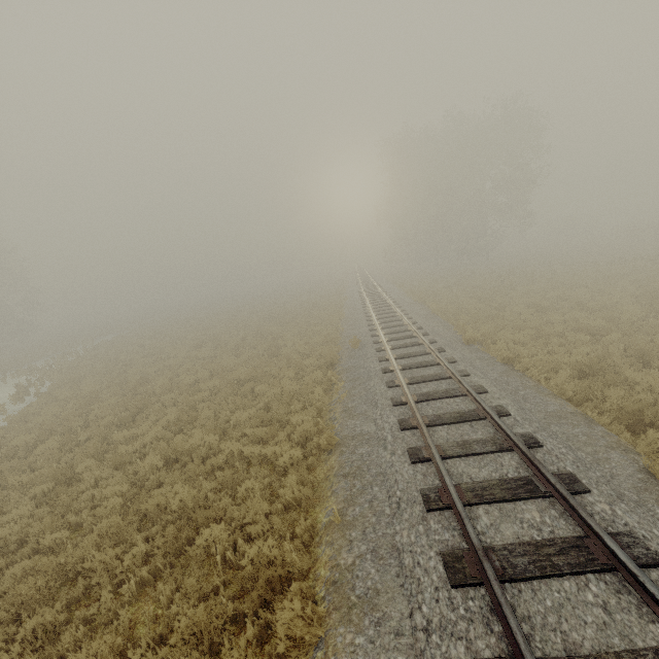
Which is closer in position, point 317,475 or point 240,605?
point 240,605

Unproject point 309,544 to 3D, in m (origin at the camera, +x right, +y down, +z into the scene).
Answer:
(-0.35, 3.69, 5.66)

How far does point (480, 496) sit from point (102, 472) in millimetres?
9465

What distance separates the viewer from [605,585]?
3799 mm

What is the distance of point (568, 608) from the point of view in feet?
12.0

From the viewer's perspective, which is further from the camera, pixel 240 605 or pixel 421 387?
pixel 421 387

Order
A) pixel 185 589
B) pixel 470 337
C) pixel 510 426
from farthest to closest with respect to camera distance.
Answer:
pixel 470 337, pixel 510 426, pixel 185 589

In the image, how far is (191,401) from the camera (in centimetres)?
1247

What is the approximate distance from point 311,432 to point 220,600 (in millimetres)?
4360

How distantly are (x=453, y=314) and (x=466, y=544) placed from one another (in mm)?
15204

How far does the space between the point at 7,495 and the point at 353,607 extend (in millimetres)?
10048

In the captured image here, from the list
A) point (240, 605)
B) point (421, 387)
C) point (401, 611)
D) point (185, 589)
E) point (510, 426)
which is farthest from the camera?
point (421, 387)

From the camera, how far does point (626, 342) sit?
36.0 feet

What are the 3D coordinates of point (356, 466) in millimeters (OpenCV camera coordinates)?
(574, 2891, 6930)

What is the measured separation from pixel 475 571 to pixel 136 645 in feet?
15.5

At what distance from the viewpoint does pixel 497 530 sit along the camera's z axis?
4.71m

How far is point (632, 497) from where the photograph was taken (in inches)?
198

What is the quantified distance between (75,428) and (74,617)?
8515 millimetres

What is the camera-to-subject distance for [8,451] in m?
10.9

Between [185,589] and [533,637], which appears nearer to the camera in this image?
[533,637]
